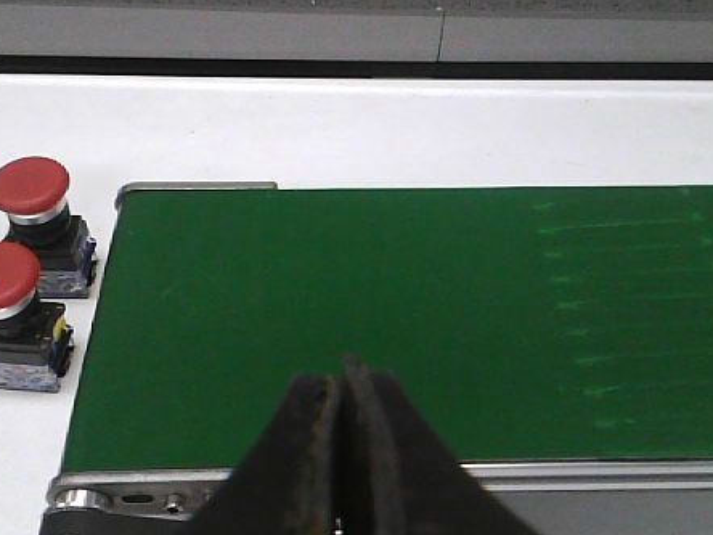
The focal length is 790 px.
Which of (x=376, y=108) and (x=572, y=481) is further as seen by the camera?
(x=376, y=108)

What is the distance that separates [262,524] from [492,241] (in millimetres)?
311

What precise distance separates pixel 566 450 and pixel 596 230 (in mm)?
121

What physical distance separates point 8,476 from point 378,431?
319 millimetres

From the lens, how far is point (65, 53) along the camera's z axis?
0.556 metres

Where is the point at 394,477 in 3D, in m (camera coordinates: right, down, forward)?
(0.004, 0.022, 0.082)

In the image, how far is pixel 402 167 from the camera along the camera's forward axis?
19.85 inches

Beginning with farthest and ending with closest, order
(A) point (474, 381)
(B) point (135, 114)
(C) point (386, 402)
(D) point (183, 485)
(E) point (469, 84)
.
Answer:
(E) point (469, 84), (B) point (135, 114), (A) point (474, 381), (D) point (183, 485), (C) point (386, 402)

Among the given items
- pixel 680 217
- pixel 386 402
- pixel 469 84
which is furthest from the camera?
pixel 469 84

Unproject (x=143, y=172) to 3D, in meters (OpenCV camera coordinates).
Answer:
(-0.135, -0.060, 0.494)

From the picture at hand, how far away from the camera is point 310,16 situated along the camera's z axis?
0.531 metres

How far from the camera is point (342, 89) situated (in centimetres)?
55.7

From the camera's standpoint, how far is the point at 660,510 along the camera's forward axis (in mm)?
329

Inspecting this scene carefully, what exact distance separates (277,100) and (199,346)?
262mm

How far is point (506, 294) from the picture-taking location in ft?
1.155

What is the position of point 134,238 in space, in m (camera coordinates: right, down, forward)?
(-0.104, -0.014, 0.367)

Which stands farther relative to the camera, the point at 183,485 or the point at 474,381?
the point at 474,381

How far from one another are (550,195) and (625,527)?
15.6 centimetres

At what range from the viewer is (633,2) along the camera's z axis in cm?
52.6

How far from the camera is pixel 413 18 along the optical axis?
534mm

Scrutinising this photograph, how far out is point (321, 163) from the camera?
0.505 meters

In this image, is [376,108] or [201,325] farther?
[376,108]

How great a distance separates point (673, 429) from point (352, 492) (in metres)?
0.243
